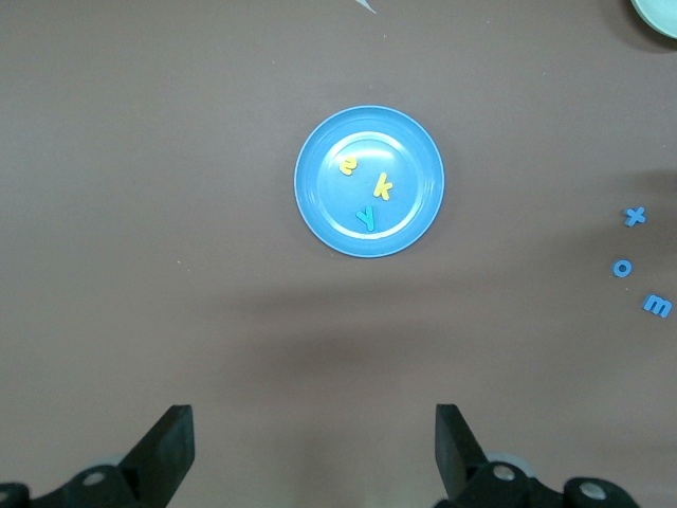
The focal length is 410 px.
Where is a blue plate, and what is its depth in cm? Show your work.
Location: (369, 181)
Opposite edges: (294, 182), (444, 182)
Apparent size = 444 - 294 = 150 px
Physical size: about 19.9 cm
Distance = focal length * physical size / apparent size = 410 * 19.9 / 150 = 54.4 cm
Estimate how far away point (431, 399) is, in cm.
61.3
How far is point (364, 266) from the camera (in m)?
0.58
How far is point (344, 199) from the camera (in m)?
0.56
